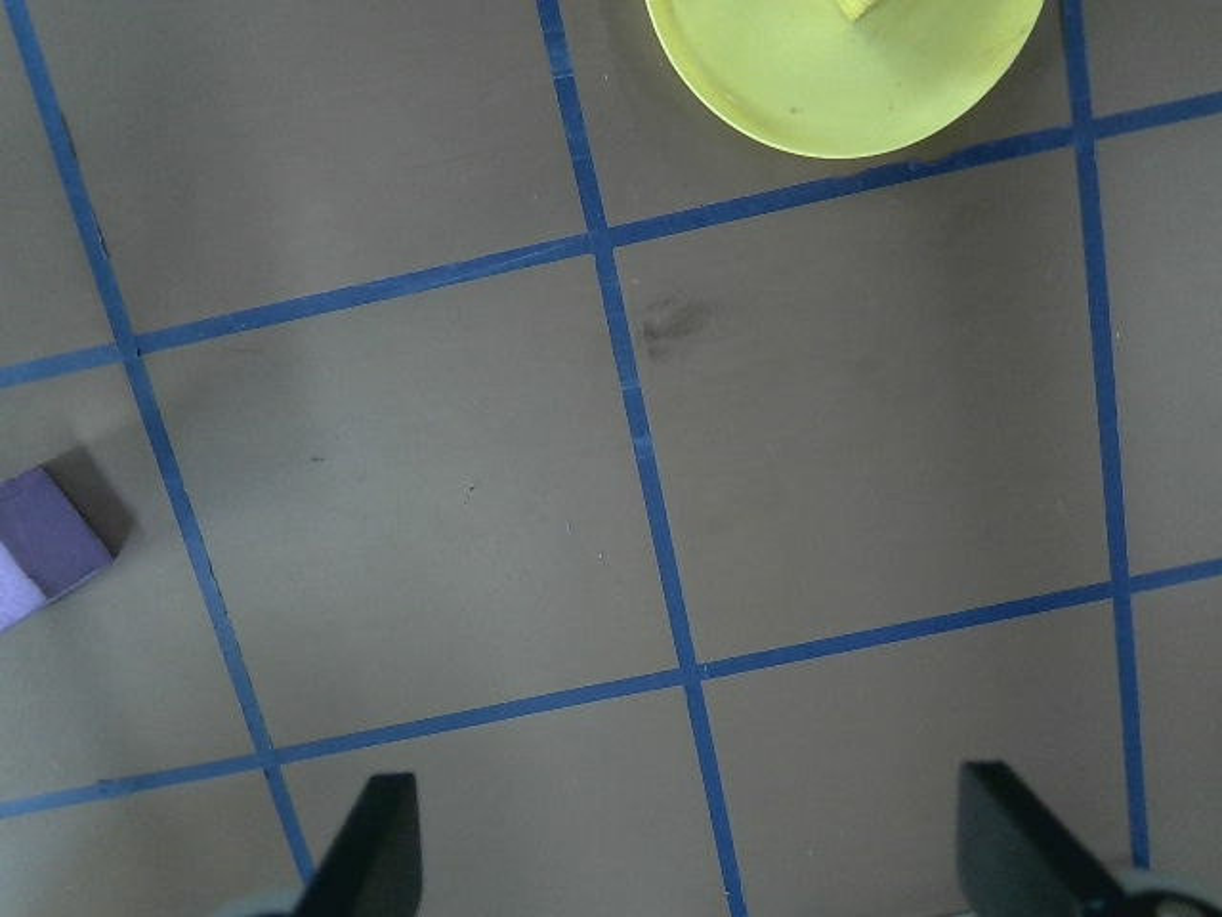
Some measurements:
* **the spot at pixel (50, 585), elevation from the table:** 2.0 in
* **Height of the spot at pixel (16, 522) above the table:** 1.7 in
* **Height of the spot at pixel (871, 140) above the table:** 0.6 in
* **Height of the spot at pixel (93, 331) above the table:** 0.0 in
